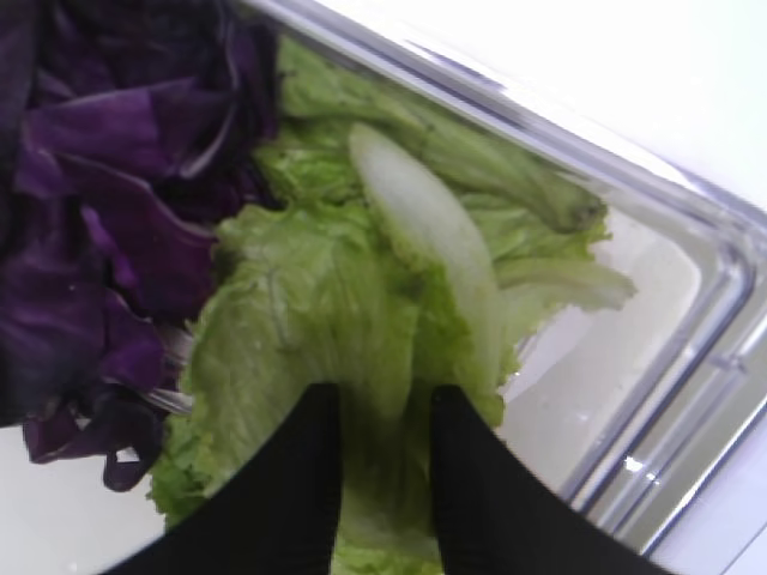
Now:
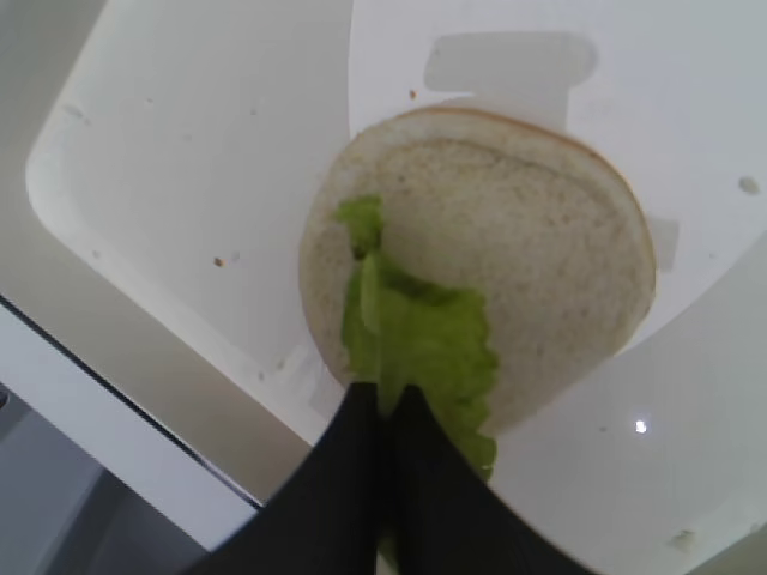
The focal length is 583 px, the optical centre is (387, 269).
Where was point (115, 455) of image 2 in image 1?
out of view
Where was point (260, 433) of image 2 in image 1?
out of view
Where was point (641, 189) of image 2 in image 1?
out of view
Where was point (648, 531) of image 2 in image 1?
out of view
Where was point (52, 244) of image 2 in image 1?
out of view
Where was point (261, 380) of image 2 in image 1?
out of view
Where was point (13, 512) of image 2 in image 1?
out of view
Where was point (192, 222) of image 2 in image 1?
out of view
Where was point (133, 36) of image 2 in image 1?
out of view
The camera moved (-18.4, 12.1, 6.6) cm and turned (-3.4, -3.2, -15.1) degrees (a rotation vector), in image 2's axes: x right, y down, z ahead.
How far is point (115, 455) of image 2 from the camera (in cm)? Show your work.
Same point in image 1: out of view, so can't triangulate
Estimated depth ≈ 21.3 cm
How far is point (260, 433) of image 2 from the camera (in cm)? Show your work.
Same point in image 1: out of view, so can't triangulate
Estimated depth ≈ 18.4 cm
